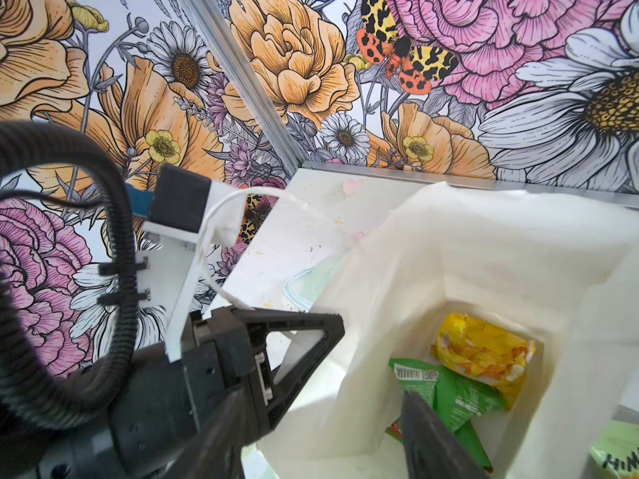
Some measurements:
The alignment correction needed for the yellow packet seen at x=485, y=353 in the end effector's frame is 174 millimeters to the right and 126 millimeters down.
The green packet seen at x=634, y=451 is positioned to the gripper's right.
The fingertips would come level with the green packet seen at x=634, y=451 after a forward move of 79 millimeters.
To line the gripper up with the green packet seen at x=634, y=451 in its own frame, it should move 291 millimeters to the right and 175 millimeters down.
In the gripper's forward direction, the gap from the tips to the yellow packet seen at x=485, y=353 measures 144 millimeters.
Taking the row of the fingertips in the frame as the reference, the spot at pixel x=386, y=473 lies below it.
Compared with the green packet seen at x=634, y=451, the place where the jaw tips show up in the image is higher.
